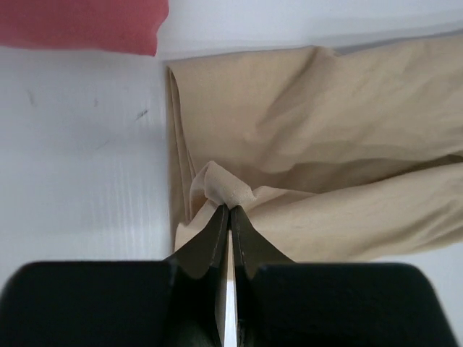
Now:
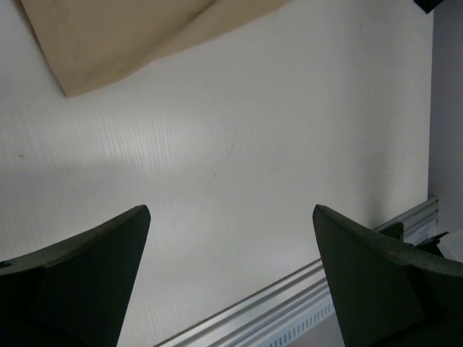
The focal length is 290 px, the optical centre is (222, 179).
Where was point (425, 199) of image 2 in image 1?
out of view
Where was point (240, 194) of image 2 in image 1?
out of view
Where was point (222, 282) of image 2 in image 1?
out of view
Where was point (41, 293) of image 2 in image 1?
on the gripper
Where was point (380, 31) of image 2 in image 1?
out of view
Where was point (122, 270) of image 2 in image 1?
on the gripper
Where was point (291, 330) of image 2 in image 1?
out of view
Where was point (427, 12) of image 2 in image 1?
out of view
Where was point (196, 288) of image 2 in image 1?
out of view
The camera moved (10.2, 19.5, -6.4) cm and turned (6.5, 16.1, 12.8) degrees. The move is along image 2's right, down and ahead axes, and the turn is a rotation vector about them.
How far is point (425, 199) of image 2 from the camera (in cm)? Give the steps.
Match in image 1: out of view, so can't triangulate
Depth by eye ~ 74.0 cm
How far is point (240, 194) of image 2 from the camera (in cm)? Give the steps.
Match in image 1: out of view, so can't triangulate
Depth by eye ~ 40.8 cm
